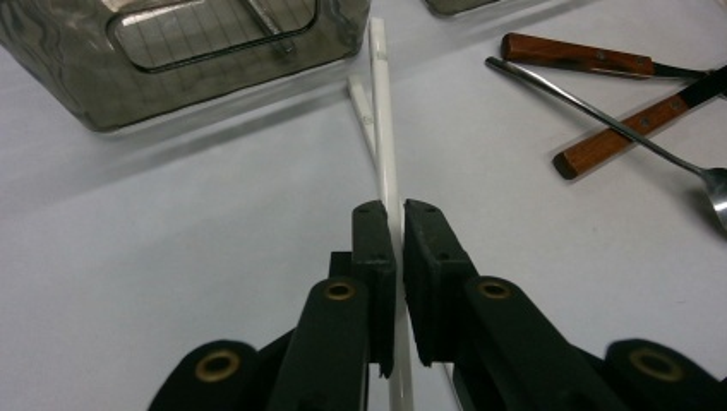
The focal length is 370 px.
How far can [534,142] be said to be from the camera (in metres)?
0.213

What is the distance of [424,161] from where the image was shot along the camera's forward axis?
0.656ft

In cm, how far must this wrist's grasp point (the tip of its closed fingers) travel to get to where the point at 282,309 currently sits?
7.9

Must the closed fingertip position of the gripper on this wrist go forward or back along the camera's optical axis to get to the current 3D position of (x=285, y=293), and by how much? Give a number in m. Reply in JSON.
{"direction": "forward", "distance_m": 0.054}

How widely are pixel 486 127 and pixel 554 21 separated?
10.6cm

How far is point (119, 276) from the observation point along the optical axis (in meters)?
0.161

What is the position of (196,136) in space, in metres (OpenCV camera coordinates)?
(-0.085, -0.036, 0.188)

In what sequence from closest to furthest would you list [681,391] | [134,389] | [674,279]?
[681,391] → [134,389] → [674,279]

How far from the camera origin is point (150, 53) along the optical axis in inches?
5.98

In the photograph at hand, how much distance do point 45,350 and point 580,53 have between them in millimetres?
312

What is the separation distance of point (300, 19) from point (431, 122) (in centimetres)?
8.6

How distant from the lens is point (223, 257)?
16.9cm

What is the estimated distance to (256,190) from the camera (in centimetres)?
18.2

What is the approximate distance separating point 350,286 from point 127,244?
5.55 inches

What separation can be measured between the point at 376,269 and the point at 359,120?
5.57 inches

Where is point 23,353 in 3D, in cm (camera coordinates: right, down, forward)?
(-13.4, 5.8, 14.6)

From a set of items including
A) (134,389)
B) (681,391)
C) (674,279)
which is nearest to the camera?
(681,391)

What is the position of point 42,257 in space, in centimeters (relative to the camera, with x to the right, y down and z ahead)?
(-13.9, 2.2, 15.9)

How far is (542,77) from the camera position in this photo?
23.1 cm

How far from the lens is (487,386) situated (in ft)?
0.210

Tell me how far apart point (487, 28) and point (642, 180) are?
0.132 m

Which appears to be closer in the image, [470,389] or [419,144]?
[470,389]

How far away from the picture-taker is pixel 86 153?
177 mm

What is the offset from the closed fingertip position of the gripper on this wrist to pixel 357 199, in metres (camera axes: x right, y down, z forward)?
(-0.013, -0.011, 0.075)

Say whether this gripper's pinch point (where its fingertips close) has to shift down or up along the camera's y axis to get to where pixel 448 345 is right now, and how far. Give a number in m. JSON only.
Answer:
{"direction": "down", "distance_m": 0.022}

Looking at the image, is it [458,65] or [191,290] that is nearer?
[191,290]
